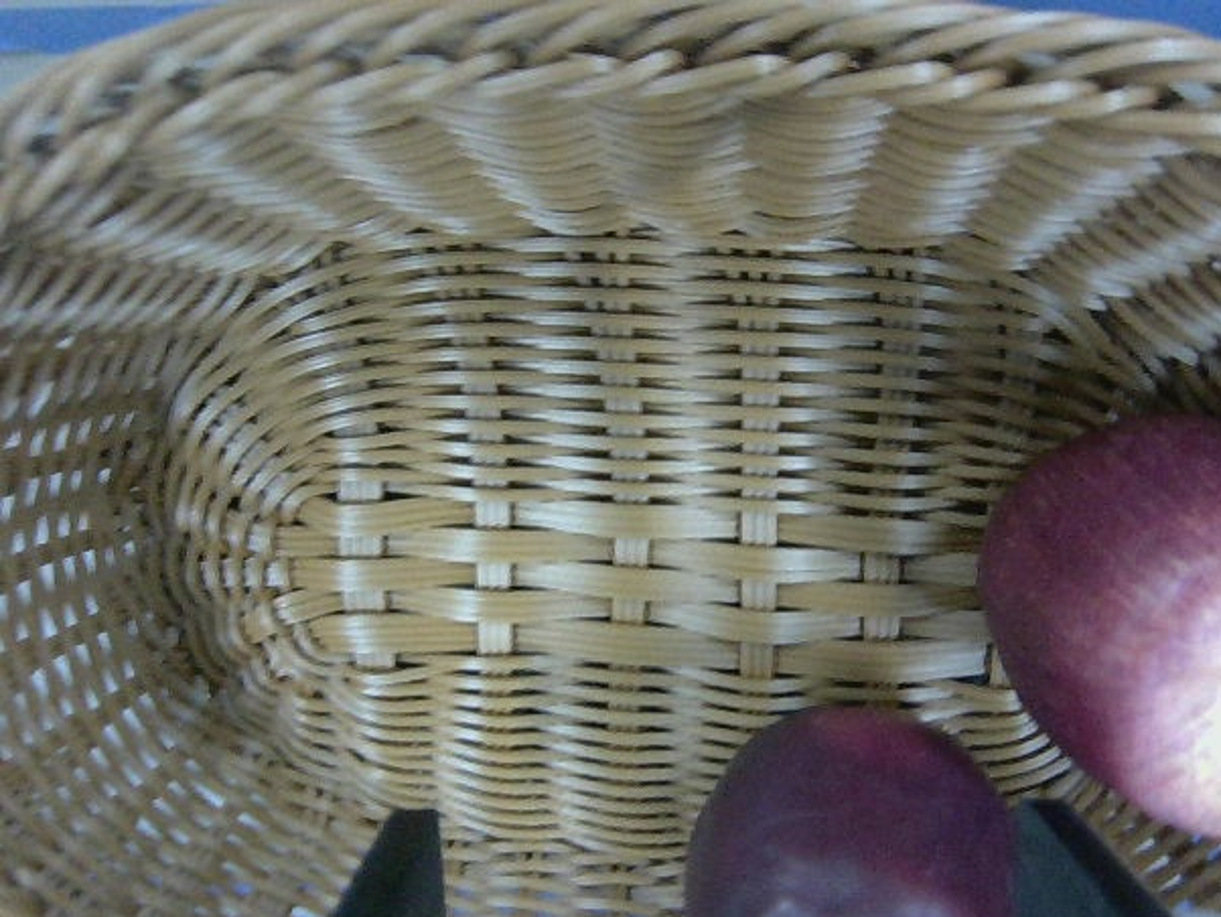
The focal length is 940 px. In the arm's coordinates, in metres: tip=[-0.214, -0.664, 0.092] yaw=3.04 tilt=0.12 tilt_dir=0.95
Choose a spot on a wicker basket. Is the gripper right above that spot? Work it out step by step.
Wicker basket: pixel (611, 510)
Where the gripper would land: (719, 646)
Gap right in the picture ~ -0.026 m
Gap up in the picture ~ 0.037 m
Picture right, in the arm's axes = (cos(yaw), sin(yaw)) = (cos(3.04), sin(3.04)) = (-0.995, 0.101)
Picture up, in the arm's axes = (-sin(yaw), cos(yaw)) = (-0.101, -0.995)
Move = gap right * picture right + gap up * picture up = -0.026 * (-0.995, 0.101) + 0.037 * (-0.101, -0.995) = (0.022, -0.039) m
Target = tip + move = (-0.214, -0.664) + (0.022, -0.039) = (-0.192, -0.703) m
Distance to move = sqrt(0.022**2 + (-0.039)**2) = 0.045 m
Lined up (within 0.02 m)? 0.045 >= 0.02, so no
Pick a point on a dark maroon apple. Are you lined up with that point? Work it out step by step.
Dark maroon apple: pixel (852, 855)
Where the gripper would land: (719, 646)
Gap right in the picture ~ 0.026 m
Gap up in the picture ~ -0.021 m
Picture right, in the arm's axes = (cos(yaw), sin(yaw)) = (cos(3.04), sin(3.04)) = (-0.995, 0.101)
Picture up, in the arm's axes = (-sin(yaw), cos(yaw)) = (-0.101, -0.995)
Move = gap right * picture right + gap up * picture up = 0.026 * (-0.995, 0.101) + (-0.021) * (-0.101, -0.995) = (-0.024, 0.024) m
Target = tip + move = (-0.214, -0.664) + (-0.024, 0.024) = (-0.238, -0.640) m
Distance to move = sqrt((-0.024)**2 + 0.024**2) = 0.034 m
Lined up (within 0.02 m)? 0.034 >= 0.02, so no
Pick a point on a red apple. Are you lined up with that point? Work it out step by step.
Red apple: pixel (1157, 631)
Where the gripper would land: (719, 646)
Gap right in the picture ~ 0.075 m
Gap up in the picture ~ 0.029 m
Picture right, in the arm's axes = (cos(yaw), sin(yaw)) = (cos(3.04), sin(3.04)) = (-0.995, 0.101)
Picture up, in the arm's axes = (-sin(yaw), cos(yaw)) = (-0.101, -0.995)
Move = gap right * picture right + gap up * picture up = 0.075 * (-0.995, 0.101) + 0.029 * (-0.101, -0.995) = (-0.078, -0.021) m
Target = tip + move = (-0.214, -0.664) + (-0.078, -0.021) = (-0.292, -0.685) m
Distance to move = sqrt((-0.078)**2 + (-0.021)**2) = 0.081 m
Lined up (within 0.02 m)? 0.081 >= 0.02, so no
